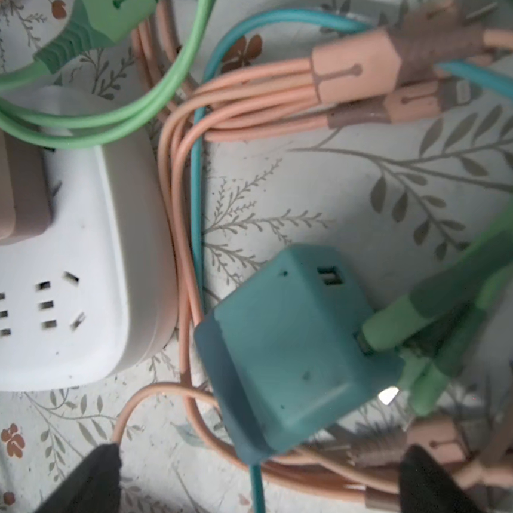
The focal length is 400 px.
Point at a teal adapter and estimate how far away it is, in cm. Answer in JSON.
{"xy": [289, 369], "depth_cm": 10.0}
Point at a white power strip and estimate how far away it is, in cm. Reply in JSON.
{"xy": [63, 302], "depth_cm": 13.7}
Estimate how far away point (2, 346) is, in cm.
15.1
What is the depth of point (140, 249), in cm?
13.3
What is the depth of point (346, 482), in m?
0.127
